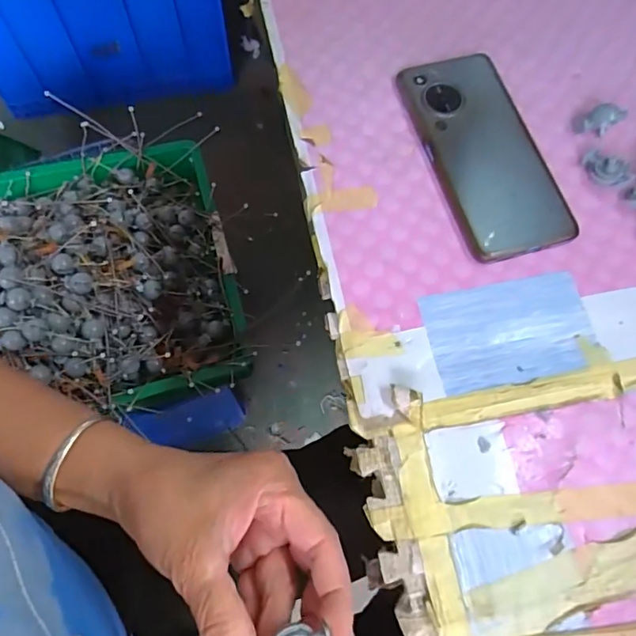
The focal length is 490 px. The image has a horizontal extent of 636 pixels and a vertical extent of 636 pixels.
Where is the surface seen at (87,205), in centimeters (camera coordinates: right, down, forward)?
(-31.4, -15.3, 66.8)

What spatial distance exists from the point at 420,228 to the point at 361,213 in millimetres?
42

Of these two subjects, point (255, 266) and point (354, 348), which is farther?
point (255, 266)

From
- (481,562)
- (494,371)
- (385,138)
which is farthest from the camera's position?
(385,138)

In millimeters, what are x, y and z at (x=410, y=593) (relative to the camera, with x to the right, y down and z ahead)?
(51, 150, 268)

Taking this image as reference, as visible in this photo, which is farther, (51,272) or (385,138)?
(51,272)

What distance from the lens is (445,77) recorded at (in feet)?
1.215

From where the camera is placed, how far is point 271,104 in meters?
1.254

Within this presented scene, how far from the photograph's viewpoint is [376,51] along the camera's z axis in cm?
38.7

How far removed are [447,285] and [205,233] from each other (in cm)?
44.8

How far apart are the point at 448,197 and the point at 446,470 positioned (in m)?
0.189

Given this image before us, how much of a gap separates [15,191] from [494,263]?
2.205 ft

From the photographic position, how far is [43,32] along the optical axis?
1.038m

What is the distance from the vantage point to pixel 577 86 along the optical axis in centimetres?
38.8

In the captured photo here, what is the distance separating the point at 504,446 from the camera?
29.2 cm

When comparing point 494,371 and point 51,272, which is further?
point 51,272

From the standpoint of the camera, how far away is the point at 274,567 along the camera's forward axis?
0.257 meters

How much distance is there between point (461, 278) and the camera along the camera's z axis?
1.083 feet

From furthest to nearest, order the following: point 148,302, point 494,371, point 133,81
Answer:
point 133,81, point 148,302, point 494,371

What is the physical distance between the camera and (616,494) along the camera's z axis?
284 mm

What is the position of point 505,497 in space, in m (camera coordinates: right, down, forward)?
(0.108, 0.103, 0.283)

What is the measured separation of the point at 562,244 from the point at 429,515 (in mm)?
203

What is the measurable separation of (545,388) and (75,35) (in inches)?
47.36
